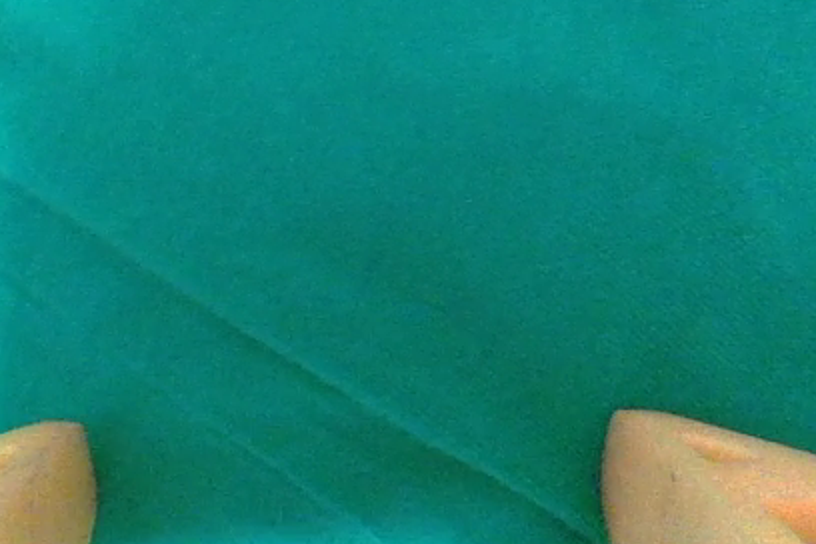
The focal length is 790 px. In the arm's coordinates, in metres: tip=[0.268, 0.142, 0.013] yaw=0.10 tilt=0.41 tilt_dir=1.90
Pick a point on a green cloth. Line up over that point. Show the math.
Green cloth: at (335, 93)
Where the gripper would land: (346, 453)
Error right in the picture: about -0.001 m
Error up in the picture: about 0.043 m
Picture right, in the arm's axes = (cos(yaw), sin(yaw)) = (cos(0.10), sin(0.10)) = (0.995, 0.100)
Picture up, in the arm's axes = (-sin(yaw), cos(yaw)) = (-0.100, 0.995)
Move = error right * picture right + error up * picture up = -0.001 * (0.995, 0.100) + 0.043 * (-0.100, 0.995) = (-0.005, 0.043) m
Target = tip + move = (0.268, 0.142) + (-0.005, 0.043) = (0.263, 0.185) m
Distance to move = sqrt((-0.005)^2 + 0.043^2) = 0.043 m
Already lined up (within 0.02 m)? 0.043 >= 0.02, so no
